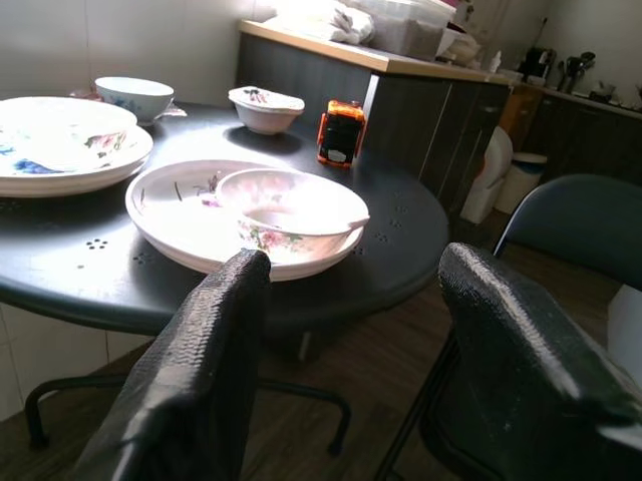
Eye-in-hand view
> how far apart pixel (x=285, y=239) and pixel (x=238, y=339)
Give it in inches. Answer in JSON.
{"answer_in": 10}
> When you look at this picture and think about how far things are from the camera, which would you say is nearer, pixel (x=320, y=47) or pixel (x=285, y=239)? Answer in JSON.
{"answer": "pixel (x=285, y=239)"}
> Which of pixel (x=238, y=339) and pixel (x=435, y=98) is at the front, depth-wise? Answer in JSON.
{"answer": "pixel (x=238, y=339)"}
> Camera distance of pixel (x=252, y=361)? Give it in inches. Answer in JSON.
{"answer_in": 3}
